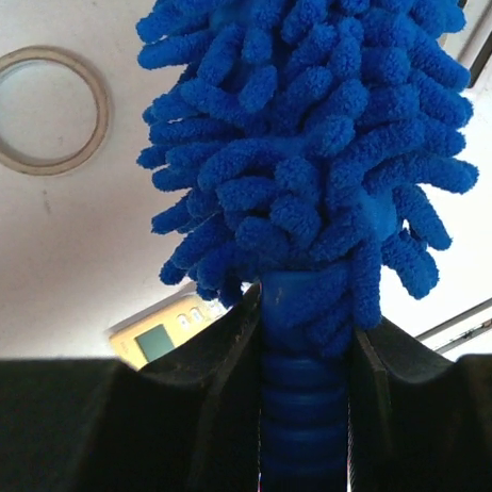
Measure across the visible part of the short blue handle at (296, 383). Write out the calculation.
Real size ~ 2.1 cm
Edges: (262, 383), (346, 383)
Size in the image = 346 - 262 = 84 px
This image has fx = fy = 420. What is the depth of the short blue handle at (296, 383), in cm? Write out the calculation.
Distance = focal length * real size / size in the image = 420 * 2.1 / 84 = 10.5 cm
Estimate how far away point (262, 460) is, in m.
0.11
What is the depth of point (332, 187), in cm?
9.6
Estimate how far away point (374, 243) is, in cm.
10.0
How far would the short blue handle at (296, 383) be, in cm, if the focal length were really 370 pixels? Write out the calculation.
Distance = focal length * real size / size in the image = 370 * 2.1 / 84 = 9.2 cm
